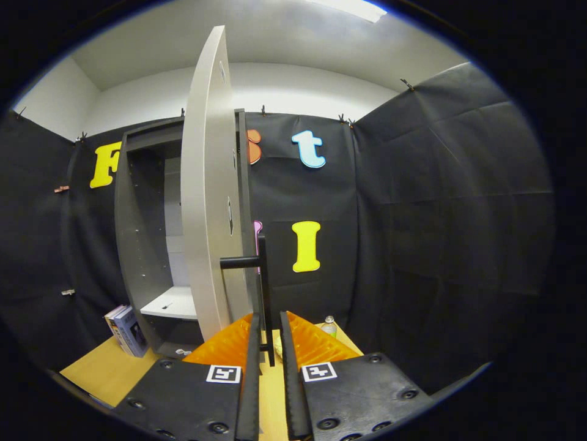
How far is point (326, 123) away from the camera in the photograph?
1166 millimetres

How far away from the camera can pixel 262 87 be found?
1078 millimetres

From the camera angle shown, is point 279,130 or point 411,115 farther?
point 279,130

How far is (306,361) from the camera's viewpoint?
0.233 feet

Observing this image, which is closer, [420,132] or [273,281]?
[420,132]

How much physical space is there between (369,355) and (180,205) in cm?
81.4

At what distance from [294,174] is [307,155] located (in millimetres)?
152

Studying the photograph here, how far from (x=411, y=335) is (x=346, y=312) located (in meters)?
0.505

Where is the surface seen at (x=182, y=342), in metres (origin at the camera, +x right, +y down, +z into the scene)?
(-0.369, 0.488, 0.491)

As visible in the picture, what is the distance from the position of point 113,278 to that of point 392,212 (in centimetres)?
153.3

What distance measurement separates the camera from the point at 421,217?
759 millimetres

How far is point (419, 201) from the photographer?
76.9 cm

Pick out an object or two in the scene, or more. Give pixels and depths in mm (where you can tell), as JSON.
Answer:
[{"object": "small bottle", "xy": [329, 326], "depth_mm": 605}, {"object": "white shelf", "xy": [172, 303], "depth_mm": 501}, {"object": "shoe cabinet", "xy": [140, 245], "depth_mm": 498}, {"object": "wooden table", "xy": [104, 370]}]

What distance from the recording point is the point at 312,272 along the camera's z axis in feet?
3.473

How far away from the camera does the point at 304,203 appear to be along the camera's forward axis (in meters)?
1.061

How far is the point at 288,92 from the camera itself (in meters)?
1.128

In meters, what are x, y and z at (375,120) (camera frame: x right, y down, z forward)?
(0.500, -0.666, 0.966)
